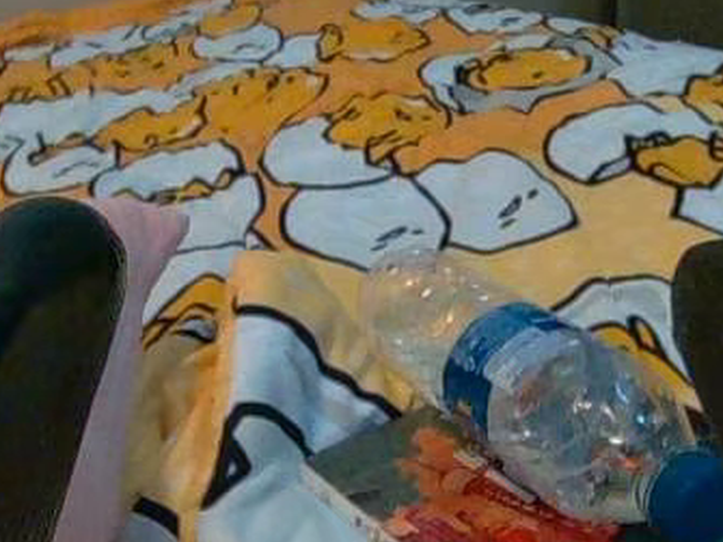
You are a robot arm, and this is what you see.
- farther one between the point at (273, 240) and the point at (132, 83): point at (132, 83)
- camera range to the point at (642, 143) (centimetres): 65.3
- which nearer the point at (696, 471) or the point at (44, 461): point at (44, 461)
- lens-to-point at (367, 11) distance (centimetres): 105.4
